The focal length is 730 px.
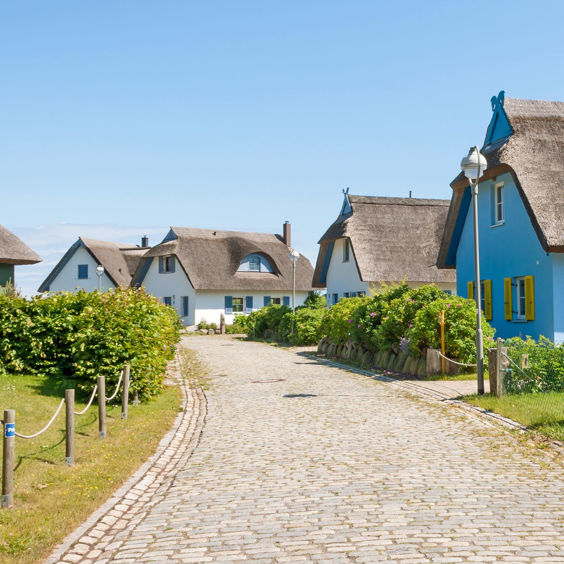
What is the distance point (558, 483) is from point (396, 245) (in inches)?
1117

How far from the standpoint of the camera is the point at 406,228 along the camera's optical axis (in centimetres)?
3704

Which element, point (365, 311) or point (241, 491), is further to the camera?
point (365, 311)

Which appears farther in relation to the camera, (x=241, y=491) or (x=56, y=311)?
(x=56, y=311)

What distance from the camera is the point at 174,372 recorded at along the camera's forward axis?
2088 centimetres

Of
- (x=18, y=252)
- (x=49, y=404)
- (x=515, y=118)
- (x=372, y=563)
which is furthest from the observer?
(x=18, y=252)

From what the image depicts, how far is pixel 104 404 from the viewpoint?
35.8 feet

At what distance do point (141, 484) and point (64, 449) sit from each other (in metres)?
1.80

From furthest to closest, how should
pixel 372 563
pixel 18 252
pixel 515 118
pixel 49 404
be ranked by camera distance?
pixel 18 252
pixel 515 118
pixel 49 404
pixel 372 563

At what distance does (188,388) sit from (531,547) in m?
12.5

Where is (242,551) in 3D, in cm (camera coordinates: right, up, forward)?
(-31, -211, 586)

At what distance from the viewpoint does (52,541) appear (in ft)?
20.5

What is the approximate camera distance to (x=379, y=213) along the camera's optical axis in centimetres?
3729

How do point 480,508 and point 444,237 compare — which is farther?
point 444,237

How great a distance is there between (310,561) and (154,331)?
9248mm

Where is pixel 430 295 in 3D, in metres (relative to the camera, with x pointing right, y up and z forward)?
(3.96, -0.36, 19.50)

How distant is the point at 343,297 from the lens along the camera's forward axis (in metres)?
30.3

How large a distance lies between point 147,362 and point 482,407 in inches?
246

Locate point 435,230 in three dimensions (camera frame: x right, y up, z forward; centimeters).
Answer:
(788, 264, 3745)

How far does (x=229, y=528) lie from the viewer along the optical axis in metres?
6.50

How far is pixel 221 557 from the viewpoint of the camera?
574 centimetres

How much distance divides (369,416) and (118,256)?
46561 millimetres

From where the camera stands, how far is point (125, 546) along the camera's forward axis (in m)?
6.21
